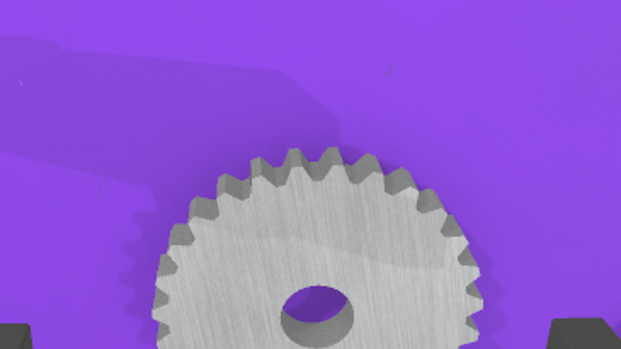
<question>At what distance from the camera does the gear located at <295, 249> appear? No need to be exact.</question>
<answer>approx. 14 centimeters</answer>
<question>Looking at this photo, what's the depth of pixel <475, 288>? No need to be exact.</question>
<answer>approx. 15 centimeters</answer>
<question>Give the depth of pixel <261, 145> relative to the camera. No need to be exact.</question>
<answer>approx. 14 centimeters</answer>
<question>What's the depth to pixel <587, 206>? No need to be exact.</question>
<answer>approx. 15 centimeters</answer>
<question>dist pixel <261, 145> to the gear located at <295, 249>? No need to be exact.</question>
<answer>approx. 2 centimeters</answer>
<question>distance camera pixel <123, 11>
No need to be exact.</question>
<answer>approx. 13 centimeters</answer>
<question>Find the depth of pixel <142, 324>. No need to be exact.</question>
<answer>approx. 15 centimeters</answer>
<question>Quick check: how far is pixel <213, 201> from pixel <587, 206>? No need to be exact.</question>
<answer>approx. 7 centimeters</answer>
